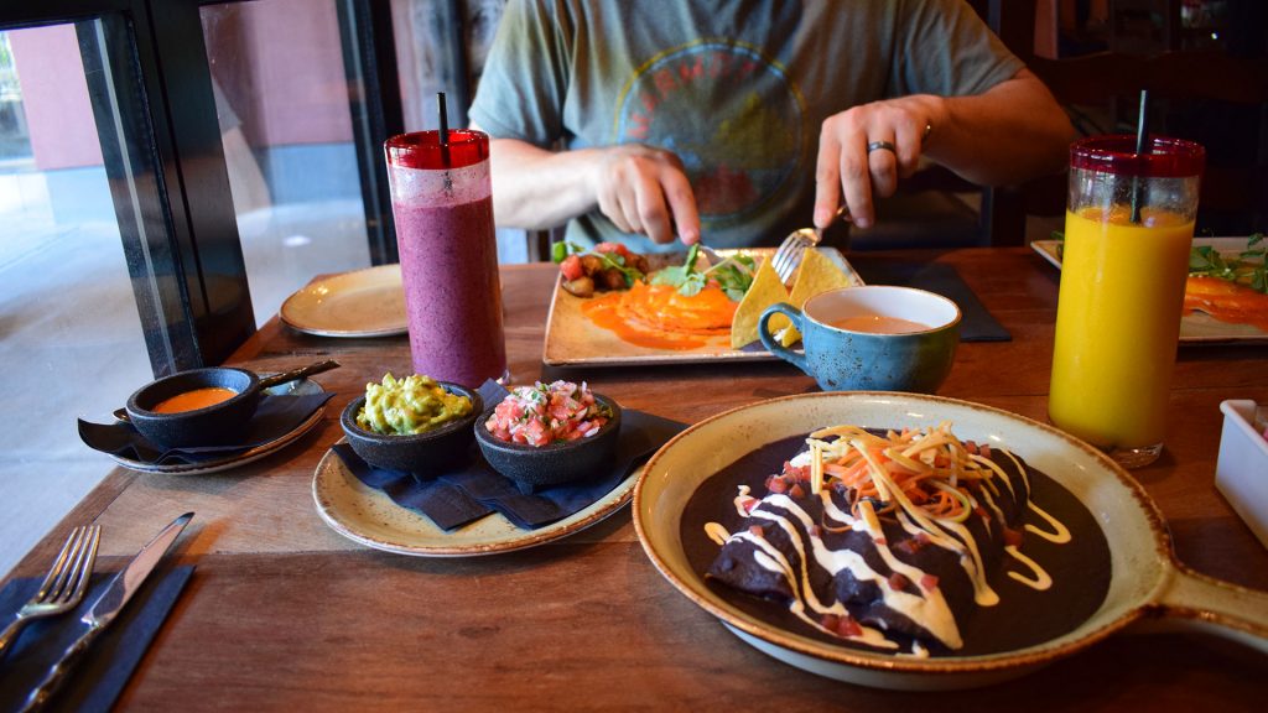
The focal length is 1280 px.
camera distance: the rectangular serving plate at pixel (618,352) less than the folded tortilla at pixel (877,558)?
no

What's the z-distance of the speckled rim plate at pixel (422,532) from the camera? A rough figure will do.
around 65 centimeters

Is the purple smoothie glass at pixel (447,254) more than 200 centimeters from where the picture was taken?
no

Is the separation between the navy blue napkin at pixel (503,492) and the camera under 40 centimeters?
no

